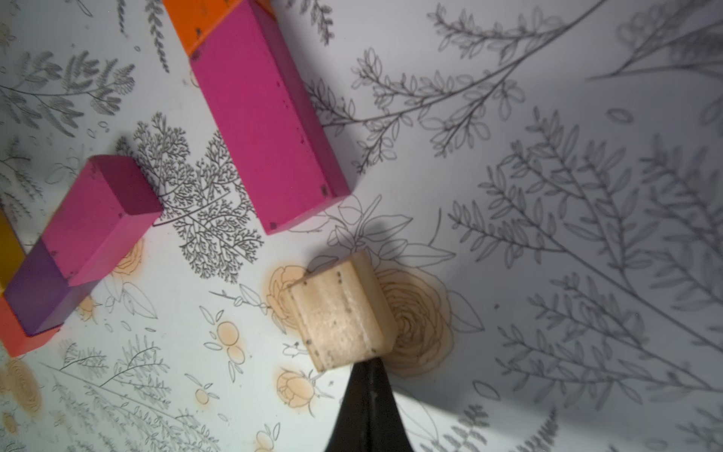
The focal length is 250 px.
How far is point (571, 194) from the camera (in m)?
0.07
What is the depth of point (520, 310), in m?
0.08
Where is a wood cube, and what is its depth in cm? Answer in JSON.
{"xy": [340, 312], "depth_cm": 8.1}
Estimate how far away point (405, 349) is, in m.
0.09
